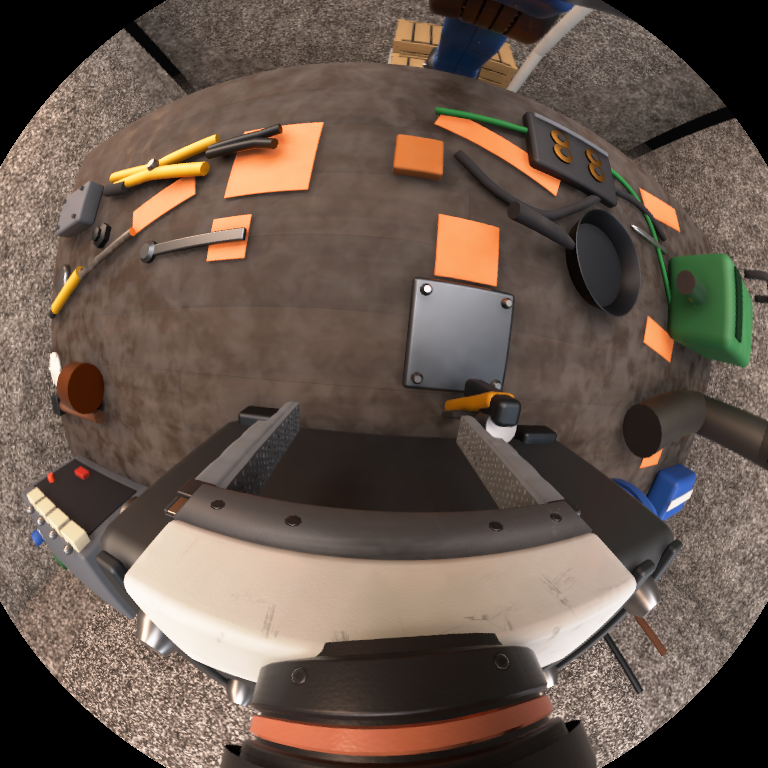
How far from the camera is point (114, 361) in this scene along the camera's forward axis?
288 millimetres

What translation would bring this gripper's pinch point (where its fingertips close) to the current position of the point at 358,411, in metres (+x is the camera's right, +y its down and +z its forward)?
(-0.028, 0.002, 0.118)

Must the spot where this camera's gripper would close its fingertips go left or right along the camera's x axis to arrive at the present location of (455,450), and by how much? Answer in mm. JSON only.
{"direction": "right", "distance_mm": 82}

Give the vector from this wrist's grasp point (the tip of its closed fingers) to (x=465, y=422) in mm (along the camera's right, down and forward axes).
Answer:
(65, -2, -11)

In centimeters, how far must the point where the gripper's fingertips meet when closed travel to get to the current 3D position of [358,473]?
5.2

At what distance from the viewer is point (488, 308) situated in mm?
287

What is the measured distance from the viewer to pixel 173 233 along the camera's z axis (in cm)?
25.4

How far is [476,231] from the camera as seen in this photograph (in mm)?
273

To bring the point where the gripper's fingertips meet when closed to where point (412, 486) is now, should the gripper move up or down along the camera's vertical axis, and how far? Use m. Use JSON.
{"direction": "down", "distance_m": 0.054}

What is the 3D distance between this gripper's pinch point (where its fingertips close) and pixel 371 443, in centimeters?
8.4

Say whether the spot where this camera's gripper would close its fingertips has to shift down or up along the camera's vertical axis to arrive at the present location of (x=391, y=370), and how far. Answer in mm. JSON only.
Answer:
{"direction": "up", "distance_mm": 47}

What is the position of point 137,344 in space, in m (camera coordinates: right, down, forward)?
(-0.385, -0.062, 0.286)

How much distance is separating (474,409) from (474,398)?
0.01 meters

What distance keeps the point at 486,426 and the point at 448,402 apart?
10.6 cm

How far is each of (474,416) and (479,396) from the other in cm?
3.6

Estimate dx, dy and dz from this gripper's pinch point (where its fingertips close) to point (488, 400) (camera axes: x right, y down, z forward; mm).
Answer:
(84, -19, -12)

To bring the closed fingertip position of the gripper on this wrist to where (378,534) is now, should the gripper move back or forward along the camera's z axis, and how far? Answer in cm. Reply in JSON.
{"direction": "back", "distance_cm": 14.3}

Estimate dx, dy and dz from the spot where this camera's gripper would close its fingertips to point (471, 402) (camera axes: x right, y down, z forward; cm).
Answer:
(8.0, -1.5, 2.0)

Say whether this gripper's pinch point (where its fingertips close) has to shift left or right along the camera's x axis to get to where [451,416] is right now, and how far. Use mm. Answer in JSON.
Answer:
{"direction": "right", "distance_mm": 66}

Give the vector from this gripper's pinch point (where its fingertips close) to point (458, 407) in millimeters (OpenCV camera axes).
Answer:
(78, -8, 54)
